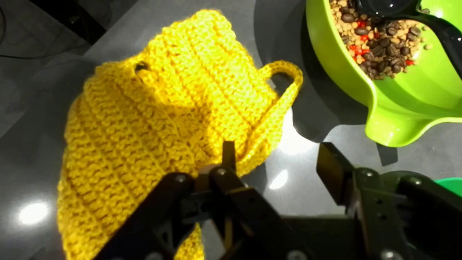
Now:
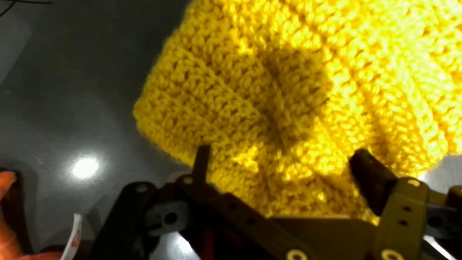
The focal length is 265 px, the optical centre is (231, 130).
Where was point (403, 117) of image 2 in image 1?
hidden
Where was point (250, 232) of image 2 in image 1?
on the gripper
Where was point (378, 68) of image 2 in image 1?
hidden
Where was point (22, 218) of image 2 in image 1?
out of view
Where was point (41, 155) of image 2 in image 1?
out of view
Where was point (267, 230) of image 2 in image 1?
on the gripper
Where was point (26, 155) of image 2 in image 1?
out of view
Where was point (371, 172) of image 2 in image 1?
on the gripper
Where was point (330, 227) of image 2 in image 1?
on the gripper
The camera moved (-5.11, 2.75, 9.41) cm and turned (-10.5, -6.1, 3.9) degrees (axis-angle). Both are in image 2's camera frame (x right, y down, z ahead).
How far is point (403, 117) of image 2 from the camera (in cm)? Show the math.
Match in image 1: hidden, so can't triangulate
Depth by eye ≈ 13.3 cm
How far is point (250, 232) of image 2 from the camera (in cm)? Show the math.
Match in image 1: it moves with the camera, so can't triangulate
Depth by eye ≈ 8.0 cm
